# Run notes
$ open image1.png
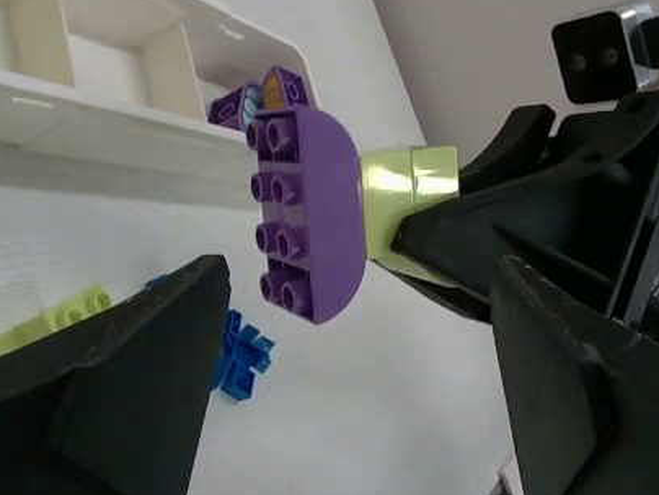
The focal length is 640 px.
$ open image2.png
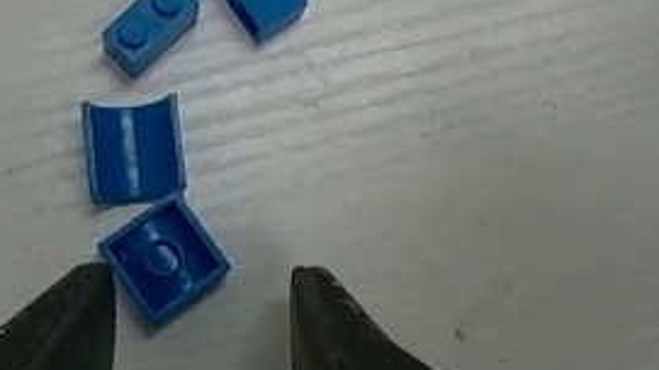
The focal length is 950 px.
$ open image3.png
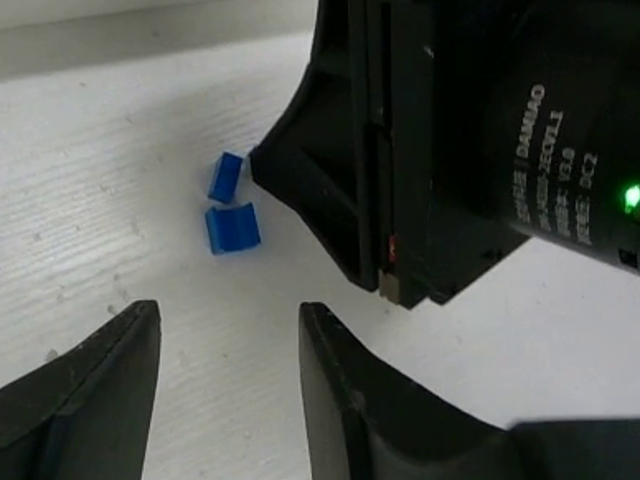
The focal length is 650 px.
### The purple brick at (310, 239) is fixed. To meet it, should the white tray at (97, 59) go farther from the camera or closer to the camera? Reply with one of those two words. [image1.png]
Closer

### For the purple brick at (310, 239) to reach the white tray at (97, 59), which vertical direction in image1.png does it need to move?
Up

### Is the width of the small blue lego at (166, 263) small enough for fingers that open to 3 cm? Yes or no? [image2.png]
Yes

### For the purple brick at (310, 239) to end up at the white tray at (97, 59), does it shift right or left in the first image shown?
Left

